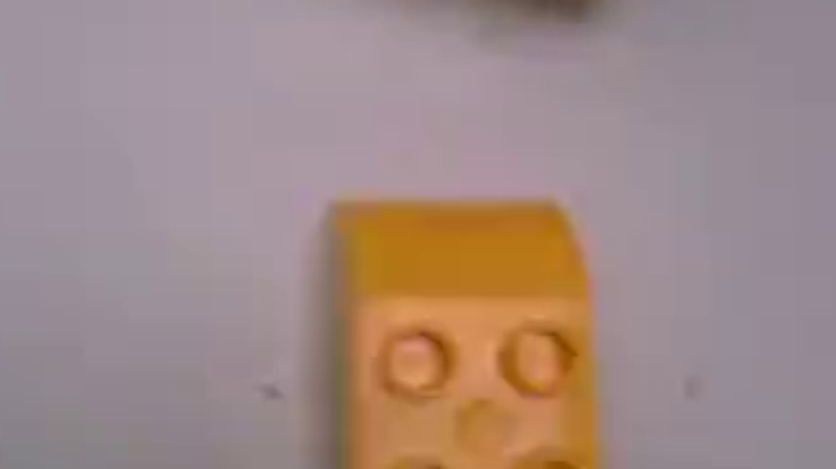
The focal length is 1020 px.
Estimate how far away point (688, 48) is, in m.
0.169
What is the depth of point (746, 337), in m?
0.158
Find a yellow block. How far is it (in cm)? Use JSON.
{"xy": [480, 436], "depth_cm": 12.8}
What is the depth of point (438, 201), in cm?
15.0
